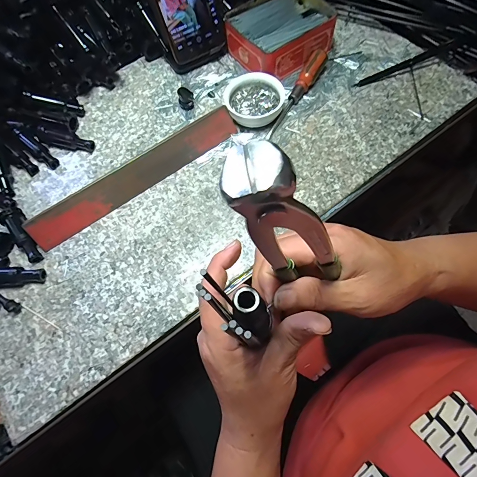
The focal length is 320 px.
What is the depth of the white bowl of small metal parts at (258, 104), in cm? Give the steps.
Endpoints: (223, 98), (286, 98)
Actual span ≈ 7.8 cm
Apparent span = 286 - 223 = 63 px
Distance from the camera = focal length × actual span / apparent span = 320 × 7.8 / 63 = 39.6 cm
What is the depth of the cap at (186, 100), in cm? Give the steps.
Endpoints: (184, 86), (187, 111)
Actual span ≈ 3.1 cm
Apparent span = √((187 - 184)² + (111 - 86)²) = 25 px
Distance from the camera = focal length × actual span / apparent span = 320 × 3.1 / 25 = 39.7 cm
